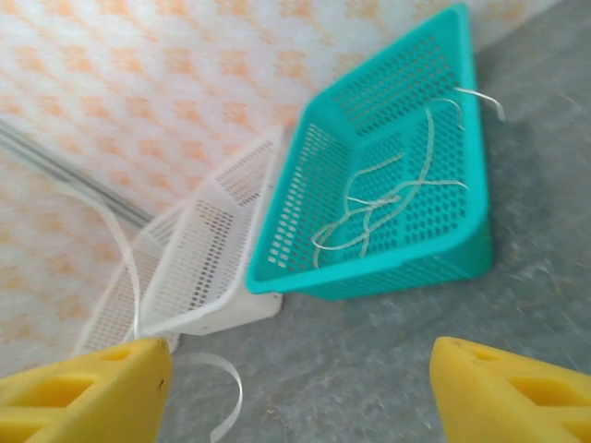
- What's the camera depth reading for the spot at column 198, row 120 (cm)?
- 68.4 cm
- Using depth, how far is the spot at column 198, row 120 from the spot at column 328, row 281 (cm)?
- 49.7 cm
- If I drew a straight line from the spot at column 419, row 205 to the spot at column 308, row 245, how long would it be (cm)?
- 14.3 cm
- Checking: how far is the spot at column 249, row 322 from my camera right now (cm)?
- 53.6 cm
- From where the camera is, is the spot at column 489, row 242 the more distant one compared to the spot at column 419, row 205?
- no
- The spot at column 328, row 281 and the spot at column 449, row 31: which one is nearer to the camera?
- the spot at column 328, row 281
